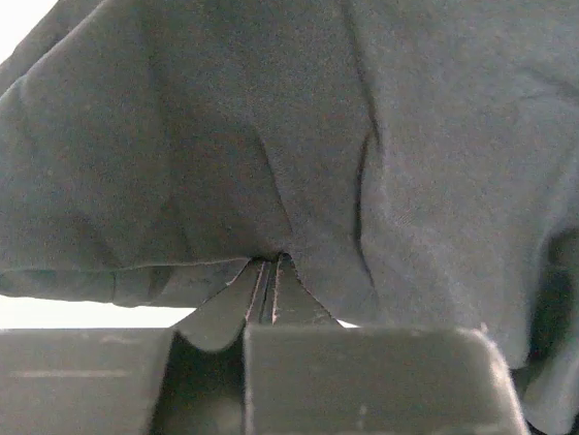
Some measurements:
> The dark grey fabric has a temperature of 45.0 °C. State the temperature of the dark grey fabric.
The dark grey fabric's temperature is 45.0 °C.
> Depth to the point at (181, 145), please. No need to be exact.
About 134mm.
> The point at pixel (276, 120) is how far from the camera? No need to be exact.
About 132mm.
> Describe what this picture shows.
A dark gripper's fingertips meet at the edge of a creased dark grey fabric, with a bright white background behind it.
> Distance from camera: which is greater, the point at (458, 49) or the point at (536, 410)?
The point at (536, 410).
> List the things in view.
A dark grey piece of fabric, a dark two-fingered gripper and a white background are in view.
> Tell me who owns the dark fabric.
Can't tell from the photo.
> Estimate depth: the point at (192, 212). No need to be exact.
About 144mm.
